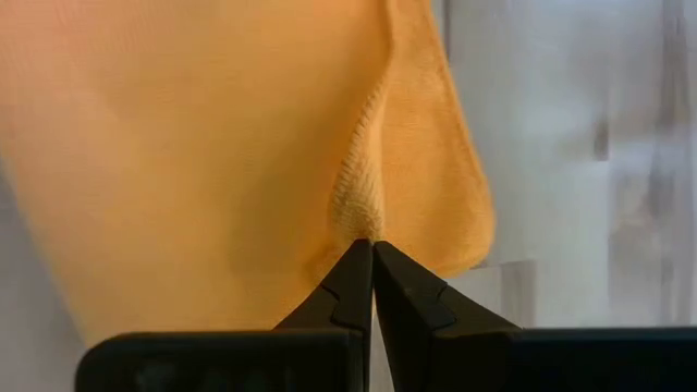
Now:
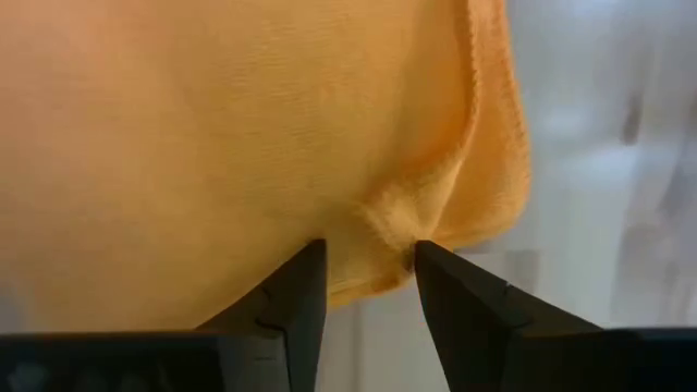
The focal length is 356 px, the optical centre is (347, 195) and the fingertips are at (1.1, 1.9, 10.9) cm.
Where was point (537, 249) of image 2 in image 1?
[534, 259]
